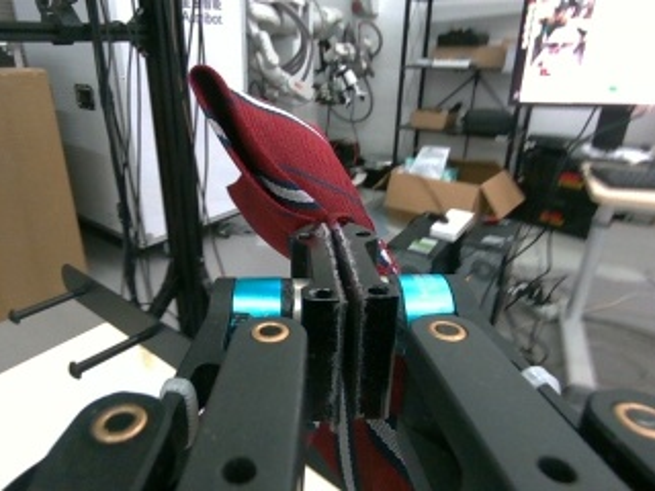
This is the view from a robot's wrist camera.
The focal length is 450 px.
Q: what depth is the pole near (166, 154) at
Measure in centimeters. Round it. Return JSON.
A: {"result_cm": 116}
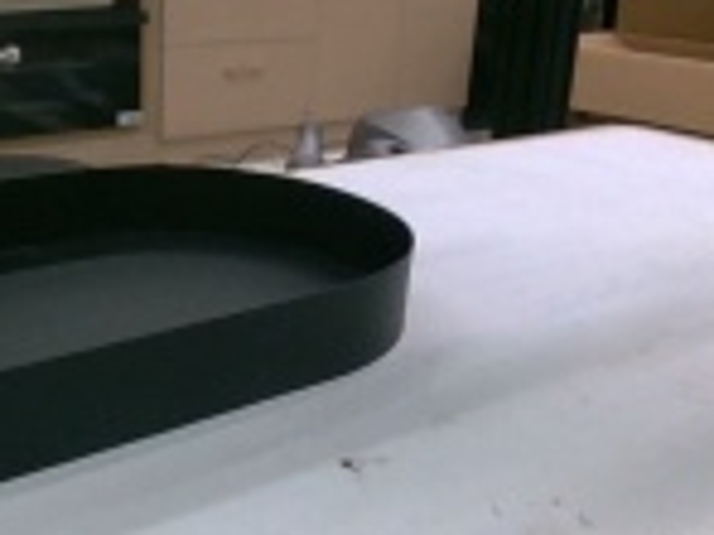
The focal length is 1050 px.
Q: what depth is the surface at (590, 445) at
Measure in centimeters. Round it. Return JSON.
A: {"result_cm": 31}
